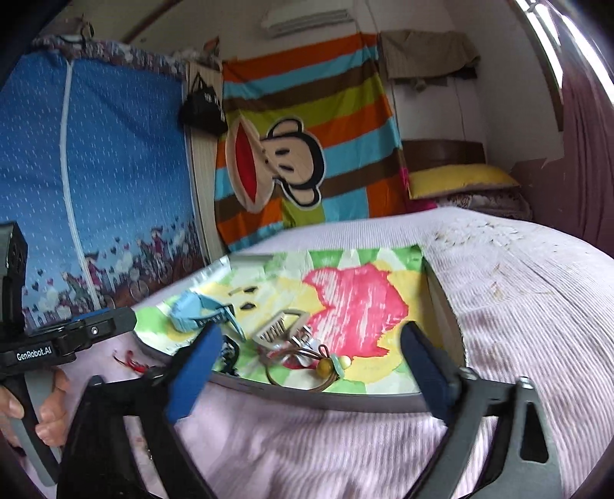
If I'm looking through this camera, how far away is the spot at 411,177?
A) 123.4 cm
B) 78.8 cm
A

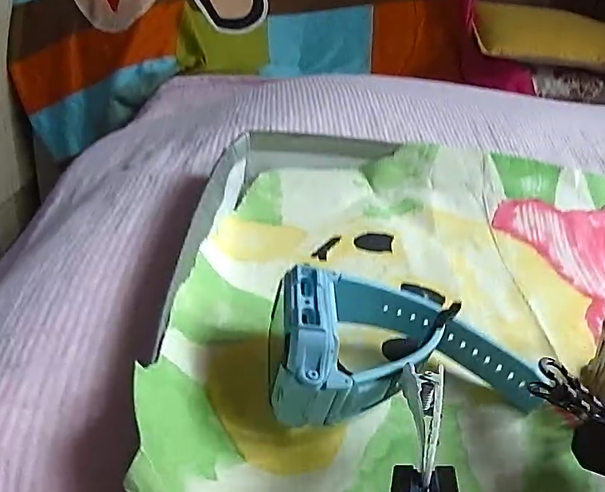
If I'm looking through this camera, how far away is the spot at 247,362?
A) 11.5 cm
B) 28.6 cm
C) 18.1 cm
C

